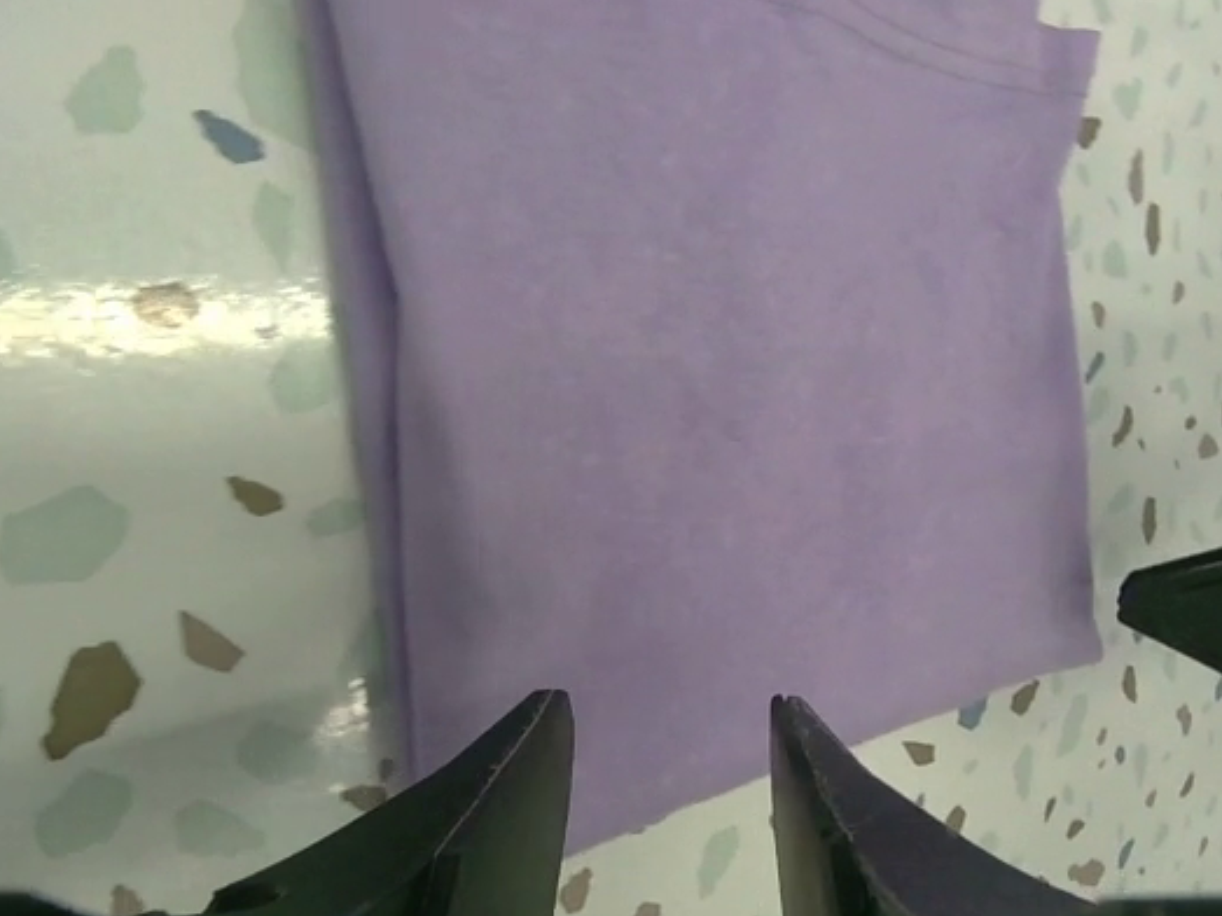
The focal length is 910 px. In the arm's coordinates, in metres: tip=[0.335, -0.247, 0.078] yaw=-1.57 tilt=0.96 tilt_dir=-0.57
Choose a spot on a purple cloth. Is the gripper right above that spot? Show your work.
Purple cloth: at (716, 354)
Spot straight below the gripper: (492, 652)
Gap right in the picture ≈ 0.061 m
Gap up in the picture ≈ 0.070 m
Picture right, in the arm's axes = (cos(yaw), sin(yaw)) = (cos(-1.57), sin(-1.57)) = (0.001, -1.000)
Picture up, in the arm's axes = (-sin(yaw), cos(yaw)) = (1.000, 0.001)
Move = gap right × picture right + gap up × picture up = 0.061 × (0.001, -1.000) + 0.070 × (1.000, 0.001) = (0.070, -0.061) m
Goal = tip + move = (0.335, -0.247) + (0.070, -0.061) = (0.405, -0.308) m
Distance to move = √(0.070² + (-0.061)²) = 0.093 m
Lined up (within 0.02 m)? 0.093 ≥ 0.02, so no
